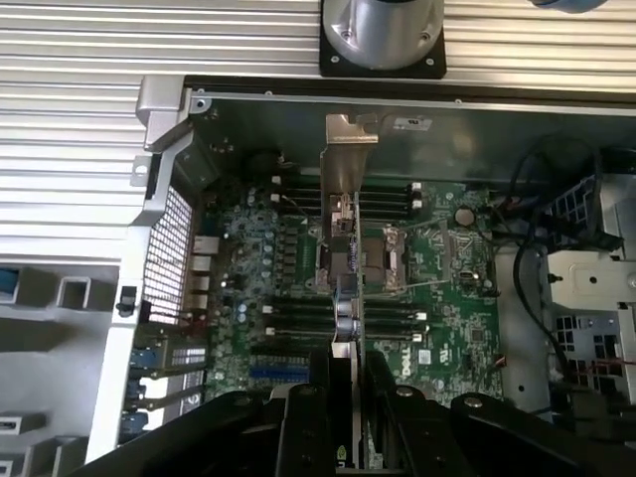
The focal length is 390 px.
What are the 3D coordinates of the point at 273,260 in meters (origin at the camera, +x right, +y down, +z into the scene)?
(-0.045, 0.018, 0.402)

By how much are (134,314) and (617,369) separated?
14.45 inches

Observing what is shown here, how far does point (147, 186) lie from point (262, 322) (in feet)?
0.57

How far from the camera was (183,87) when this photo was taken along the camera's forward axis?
0.933 feet

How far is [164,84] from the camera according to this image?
285mm

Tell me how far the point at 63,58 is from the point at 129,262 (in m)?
0.41

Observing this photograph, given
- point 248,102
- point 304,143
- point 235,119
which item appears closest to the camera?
point 248,102

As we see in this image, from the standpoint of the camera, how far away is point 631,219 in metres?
0.33

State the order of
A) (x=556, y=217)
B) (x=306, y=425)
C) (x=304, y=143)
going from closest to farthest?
1. (x=306, y=425)
2. (x=304, y=143)
3. (x=556, y=217)

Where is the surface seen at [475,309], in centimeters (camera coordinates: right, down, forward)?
(15.8, 6.7, 38.9)

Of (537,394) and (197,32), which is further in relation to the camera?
(197,32)

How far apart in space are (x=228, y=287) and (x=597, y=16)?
58.1 cm

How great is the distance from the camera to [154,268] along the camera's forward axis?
0.978ft

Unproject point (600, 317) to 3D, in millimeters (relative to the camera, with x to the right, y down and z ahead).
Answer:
(244, 64, 333)

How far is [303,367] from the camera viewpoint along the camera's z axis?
374 millimetres

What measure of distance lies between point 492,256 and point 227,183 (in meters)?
0.29

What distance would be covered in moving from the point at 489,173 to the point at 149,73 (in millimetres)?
428

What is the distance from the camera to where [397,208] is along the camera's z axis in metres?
0.41

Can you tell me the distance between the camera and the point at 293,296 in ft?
1.29

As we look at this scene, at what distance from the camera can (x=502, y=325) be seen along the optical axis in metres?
0.39

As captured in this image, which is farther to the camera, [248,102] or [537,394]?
[537,394]

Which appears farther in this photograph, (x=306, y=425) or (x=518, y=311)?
(x=518, y=311)

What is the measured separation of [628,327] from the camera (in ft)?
1.02
